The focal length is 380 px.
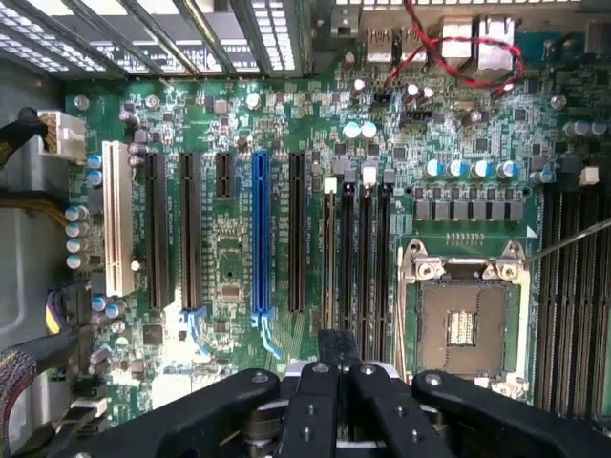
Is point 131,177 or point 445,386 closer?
point 445,386

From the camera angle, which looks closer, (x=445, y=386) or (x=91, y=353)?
(x=445, y=386)

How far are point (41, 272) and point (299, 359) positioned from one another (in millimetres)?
151

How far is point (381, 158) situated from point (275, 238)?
0.246ft

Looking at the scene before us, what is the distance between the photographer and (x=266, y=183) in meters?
0.209

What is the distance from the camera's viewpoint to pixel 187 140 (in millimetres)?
214

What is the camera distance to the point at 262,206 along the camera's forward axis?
210 mm

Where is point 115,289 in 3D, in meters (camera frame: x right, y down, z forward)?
(-0.104, 0.031, 0.206)

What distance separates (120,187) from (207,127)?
0.190 ft

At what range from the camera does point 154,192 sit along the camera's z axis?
0.208m

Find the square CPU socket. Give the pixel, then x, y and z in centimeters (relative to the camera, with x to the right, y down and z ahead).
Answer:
(464, 321), at (9.2, 5.0, 21.5)

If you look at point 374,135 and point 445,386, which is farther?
point 374,135

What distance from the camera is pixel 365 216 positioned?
212mm

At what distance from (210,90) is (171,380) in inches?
6.71

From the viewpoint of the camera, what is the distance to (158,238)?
0.210m

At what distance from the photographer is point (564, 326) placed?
0.212 meters

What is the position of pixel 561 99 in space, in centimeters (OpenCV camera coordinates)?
(14.3, -7.4, 20.6)

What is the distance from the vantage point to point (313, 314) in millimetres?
218
